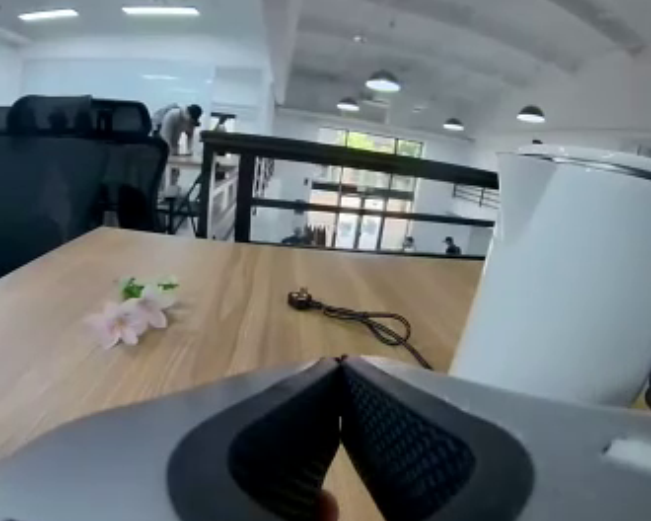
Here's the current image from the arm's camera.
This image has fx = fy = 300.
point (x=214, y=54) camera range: 4.45 metres
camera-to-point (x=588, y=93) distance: 3.82 metres
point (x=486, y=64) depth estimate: 4.73 metres
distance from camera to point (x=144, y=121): 1.08 metres
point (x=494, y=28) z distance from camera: 3.62 metres
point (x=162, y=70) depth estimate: 4.45 metres
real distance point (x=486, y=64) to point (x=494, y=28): 1.20 metres
